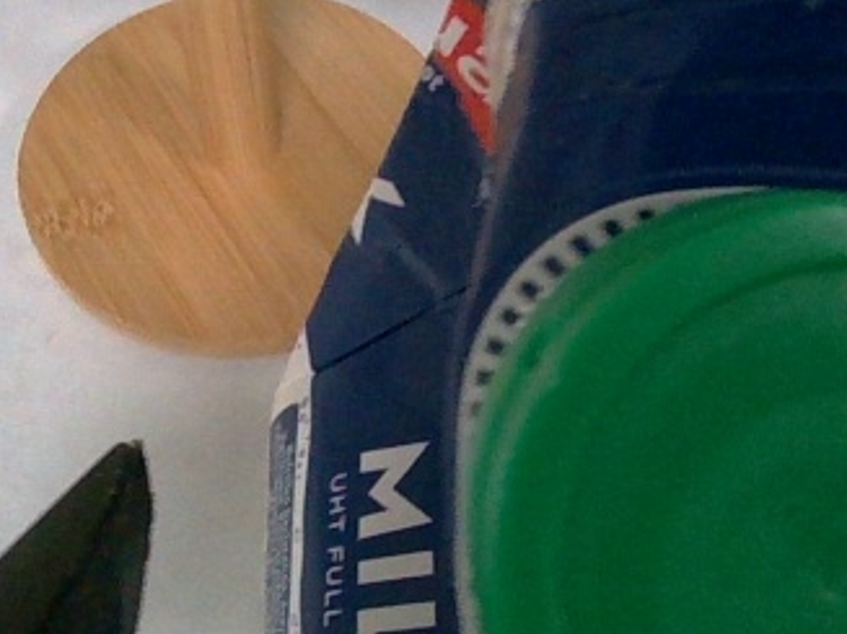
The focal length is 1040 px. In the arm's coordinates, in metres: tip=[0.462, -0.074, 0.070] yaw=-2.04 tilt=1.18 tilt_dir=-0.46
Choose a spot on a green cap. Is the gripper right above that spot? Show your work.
Green cap: pixel (819, 505)
Where the gripper would land: (429, 453)
Gap right in the picture ≈ 0.012 m
Gap up in the picture ≈ -0.026 m
Picture right, in the arm's axes = (cos(yaw), sin(yaw)) = (cos(-2.04), sin(-2.04)) = (-0.452, -0.892)
Picture up, in the arm's axes = (-sin(yaw), cos(yaw)) = (0.892, -0.452)
Move = gap right * picture right + gap up * picture up = 0.012 * (-0.452, -0.892) + (-0.026) * (0.892, -0.452) = (-0.029, 0.001) m
Goal = tip + move = (0.462, -0.074) + (-0.029, 0.001) = (0.433, -0.073) m
Distance to move = sqrt((-0.029)^2 + 0.001^2) = 0.029 m
Lined up (within 0.02 m)? 0.029 >= 0.02, so no
